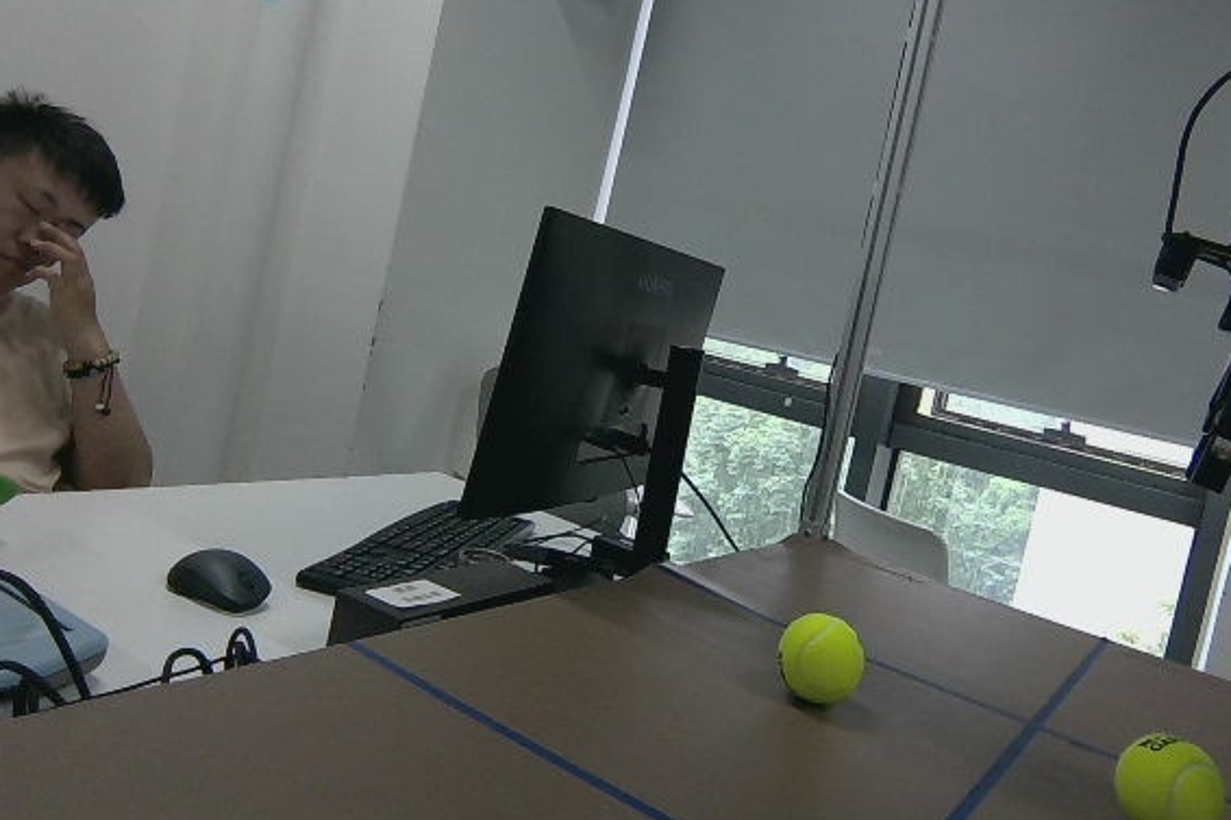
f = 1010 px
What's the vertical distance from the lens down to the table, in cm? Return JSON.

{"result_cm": 31}

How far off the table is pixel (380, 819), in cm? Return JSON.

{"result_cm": 0}

